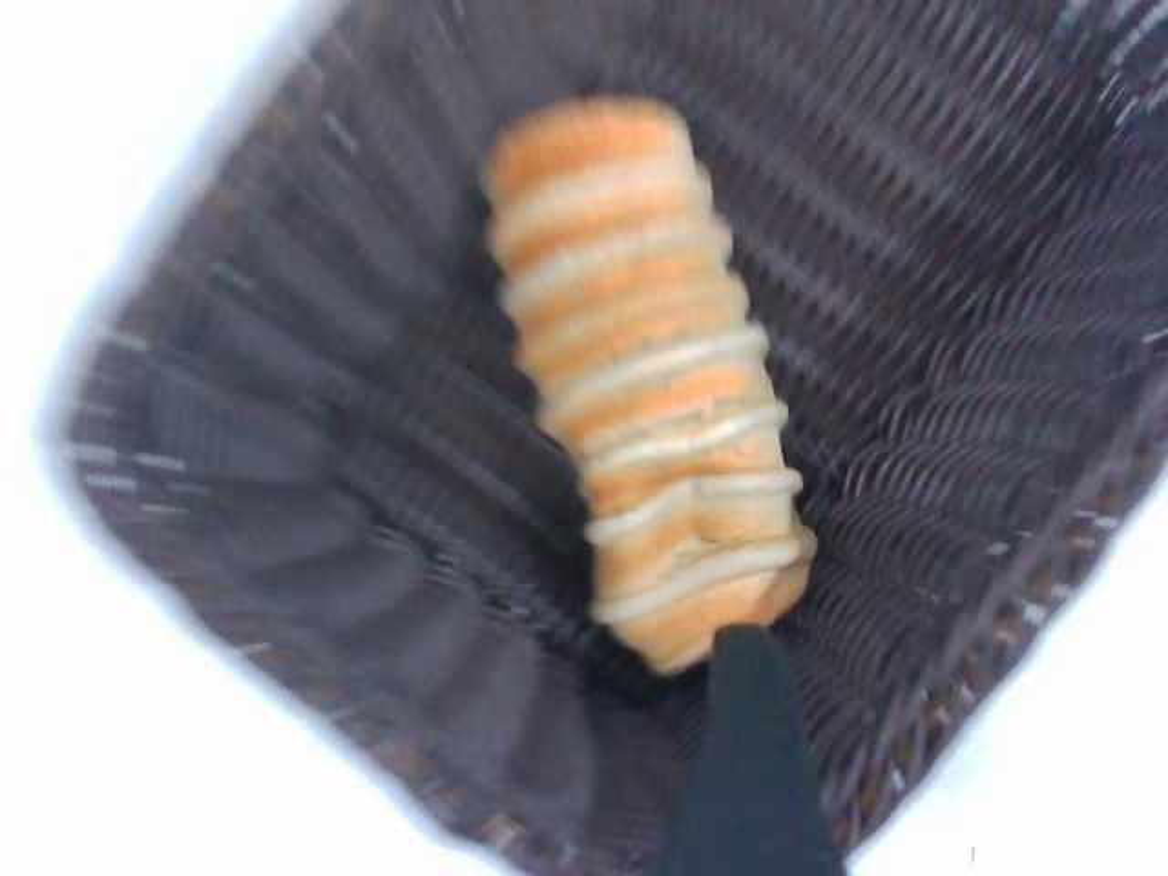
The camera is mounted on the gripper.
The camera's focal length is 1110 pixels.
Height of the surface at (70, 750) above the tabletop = 0.0cm
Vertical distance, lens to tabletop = 33.9cm
